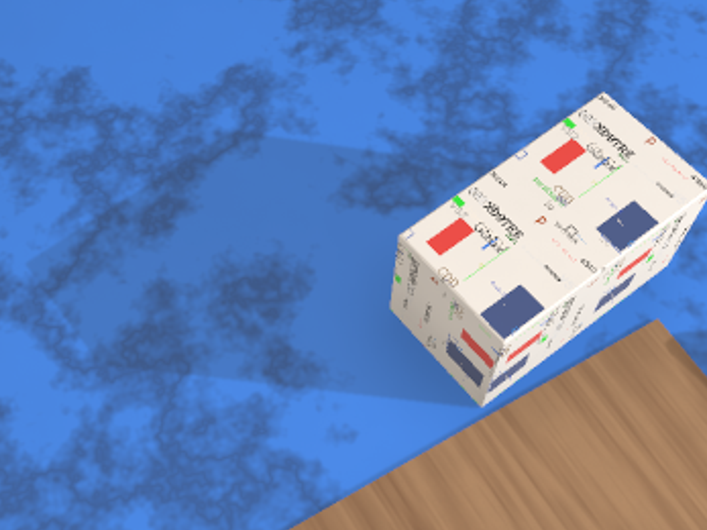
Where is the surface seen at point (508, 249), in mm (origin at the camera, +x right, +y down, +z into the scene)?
(64, -6, 456)

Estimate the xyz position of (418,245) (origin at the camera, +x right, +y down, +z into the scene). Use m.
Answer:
(0.027, -0.008, 0.456)

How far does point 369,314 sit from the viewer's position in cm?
51.9

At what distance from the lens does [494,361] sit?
454mm

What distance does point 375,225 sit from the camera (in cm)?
54.4

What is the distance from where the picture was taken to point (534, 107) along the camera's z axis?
581 mm

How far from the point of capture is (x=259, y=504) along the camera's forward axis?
1.549ft

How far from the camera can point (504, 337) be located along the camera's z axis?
43.6 cm

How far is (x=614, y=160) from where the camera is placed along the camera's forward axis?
47.9 cm

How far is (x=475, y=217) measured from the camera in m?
0.463

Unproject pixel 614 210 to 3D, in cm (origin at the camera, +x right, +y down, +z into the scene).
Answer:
(10.9, -2.3, 46.6)

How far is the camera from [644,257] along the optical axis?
48.8 cm
